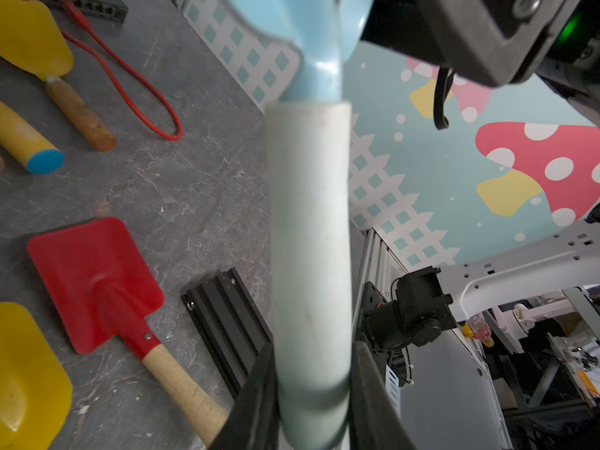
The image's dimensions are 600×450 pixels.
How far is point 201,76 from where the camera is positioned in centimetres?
49.7

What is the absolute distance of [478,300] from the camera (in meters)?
0.353

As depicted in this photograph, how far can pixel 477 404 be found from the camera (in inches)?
24.24

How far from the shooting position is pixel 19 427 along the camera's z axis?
6.20 inches

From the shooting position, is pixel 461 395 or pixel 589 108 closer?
pixel 589 108

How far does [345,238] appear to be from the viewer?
6.7 cm

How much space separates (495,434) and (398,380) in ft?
1.339

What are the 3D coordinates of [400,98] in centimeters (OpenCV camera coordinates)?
(23.2, -27.3, 56.1)

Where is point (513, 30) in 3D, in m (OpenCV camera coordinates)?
(0.079, -0.067, 0.087)

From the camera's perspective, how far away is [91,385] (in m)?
0.190

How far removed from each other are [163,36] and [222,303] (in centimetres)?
49.2

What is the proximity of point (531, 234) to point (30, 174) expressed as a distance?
87.1 centimetres

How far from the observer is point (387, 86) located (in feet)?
1.841

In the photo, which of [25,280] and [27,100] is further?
[27,100]

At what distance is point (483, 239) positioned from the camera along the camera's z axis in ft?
2.052

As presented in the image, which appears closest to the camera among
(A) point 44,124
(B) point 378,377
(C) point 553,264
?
(B) point 378,377

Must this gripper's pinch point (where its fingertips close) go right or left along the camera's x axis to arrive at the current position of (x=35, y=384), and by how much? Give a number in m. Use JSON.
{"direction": "left", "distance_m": 0.167}

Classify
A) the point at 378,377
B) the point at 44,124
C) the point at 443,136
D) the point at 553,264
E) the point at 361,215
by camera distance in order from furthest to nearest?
the point at 361,215, the point at 443,136, the point at 553,264, the point at 44,124, the point at 378,377

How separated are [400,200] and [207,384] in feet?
1.905

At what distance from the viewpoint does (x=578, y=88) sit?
15.3cm

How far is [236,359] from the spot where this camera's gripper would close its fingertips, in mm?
186

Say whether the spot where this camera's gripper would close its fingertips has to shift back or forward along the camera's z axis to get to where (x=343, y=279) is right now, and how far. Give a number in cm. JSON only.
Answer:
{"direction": "back", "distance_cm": 2.9}

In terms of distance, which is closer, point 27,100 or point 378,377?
point 378,377

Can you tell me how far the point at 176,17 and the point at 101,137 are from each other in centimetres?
45.5

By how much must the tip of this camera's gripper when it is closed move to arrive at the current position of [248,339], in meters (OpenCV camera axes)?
(-0.058, 0.065, 0.174)

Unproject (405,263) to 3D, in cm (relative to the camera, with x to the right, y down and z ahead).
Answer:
(31.2, 10.5, 72.7)

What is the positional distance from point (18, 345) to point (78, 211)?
0.372 ft
